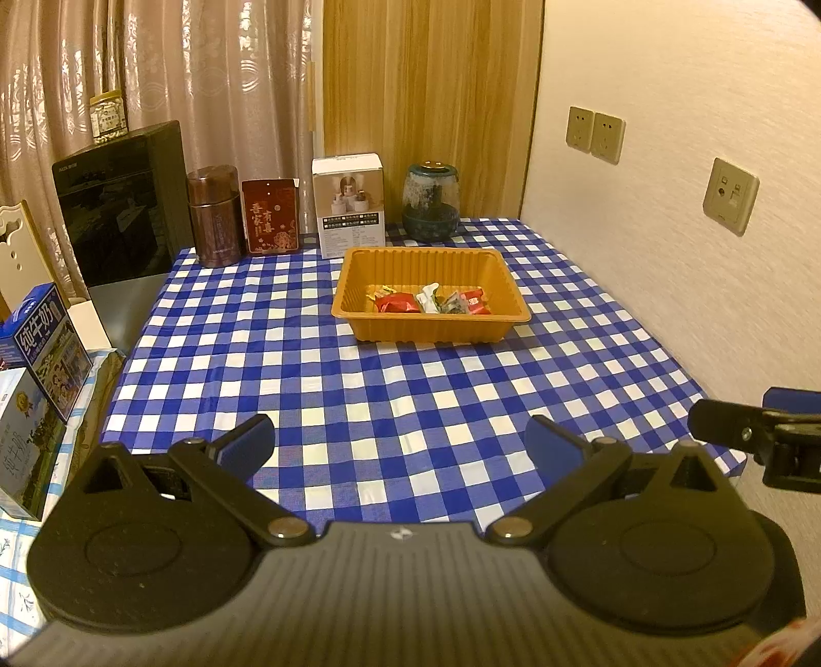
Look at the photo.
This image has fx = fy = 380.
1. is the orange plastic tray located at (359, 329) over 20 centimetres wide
yes
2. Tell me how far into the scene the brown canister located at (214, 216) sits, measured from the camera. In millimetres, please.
667 millimetres
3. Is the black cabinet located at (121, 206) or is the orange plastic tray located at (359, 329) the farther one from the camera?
the black cabinet
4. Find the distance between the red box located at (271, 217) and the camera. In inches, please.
28.3 inches
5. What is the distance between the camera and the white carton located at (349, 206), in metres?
0.712 metres
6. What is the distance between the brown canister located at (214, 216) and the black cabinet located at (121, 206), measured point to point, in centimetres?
36.1 centimetres
